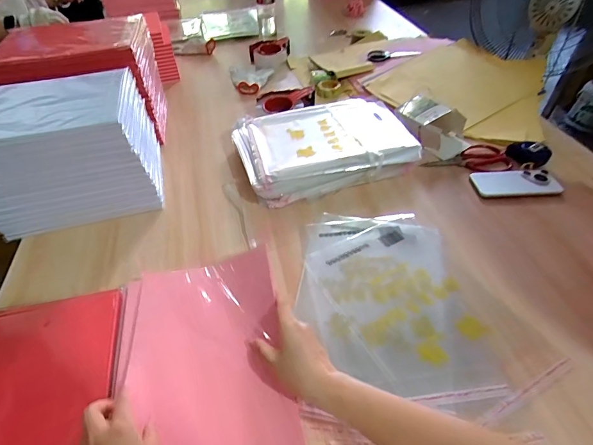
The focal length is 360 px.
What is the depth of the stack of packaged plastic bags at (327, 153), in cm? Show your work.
Endpoints: (245, 172), (407, 128)
Physical size: about 38.8 cm
Size in the image = sqrt((407 - 245)^2 + (172 - 128)^2) = 168 px
Distance = focal length * physical size / size in the image = 360 * 38.8 / 168 = 83.1 cm
